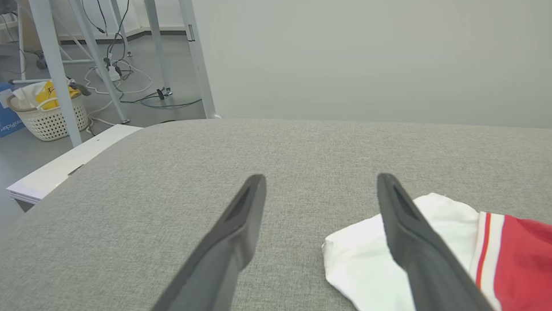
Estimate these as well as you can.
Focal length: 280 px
depth to point x=339, y=60 (centimetres): 59.7
depth to point x=77, y=113 (centimetres): 126.1
depth to point x=484, y=238 (centimetres): 19.7
depth to point x=447, y=41 (centimetres): 52.0
depth to point x=534, y=253 (centimetres): 17.7
depth to point x=183, y=62 (centimetres): 213.6
